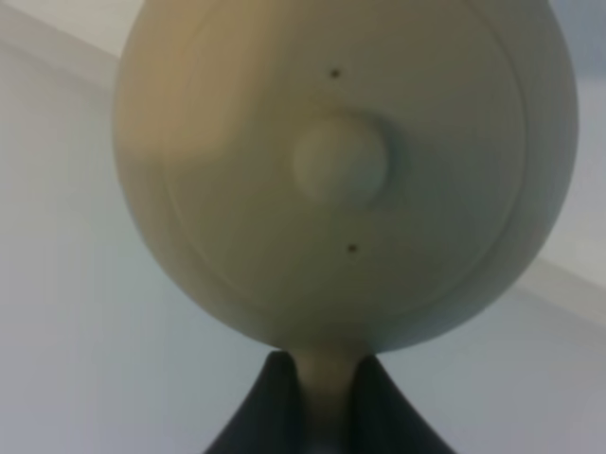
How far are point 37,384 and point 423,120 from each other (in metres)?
0.269

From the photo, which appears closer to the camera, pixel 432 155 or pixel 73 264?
pixel 432 155

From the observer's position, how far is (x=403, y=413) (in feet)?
0.305

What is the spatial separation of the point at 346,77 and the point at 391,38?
0.010 m

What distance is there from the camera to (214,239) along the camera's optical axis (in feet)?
0.364

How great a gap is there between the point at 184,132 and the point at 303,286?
0.037 metres

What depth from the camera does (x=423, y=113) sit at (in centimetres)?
10.4

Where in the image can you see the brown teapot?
(341, 170)

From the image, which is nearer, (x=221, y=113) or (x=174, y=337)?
(x=221, y=113)

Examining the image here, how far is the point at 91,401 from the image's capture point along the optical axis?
301mm

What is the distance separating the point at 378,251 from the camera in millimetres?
110

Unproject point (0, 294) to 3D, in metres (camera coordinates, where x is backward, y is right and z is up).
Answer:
(-0.294, -0.156, -0.032)

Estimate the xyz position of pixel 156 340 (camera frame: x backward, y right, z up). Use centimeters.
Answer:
(-30.7, -8.0, -5.9)

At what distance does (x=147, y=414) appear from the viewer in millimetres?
308

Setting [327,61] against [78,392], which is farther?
[78,392]

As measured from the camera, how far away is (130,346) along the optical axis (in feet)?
1.001

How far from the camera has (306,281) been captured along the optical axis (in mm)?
112
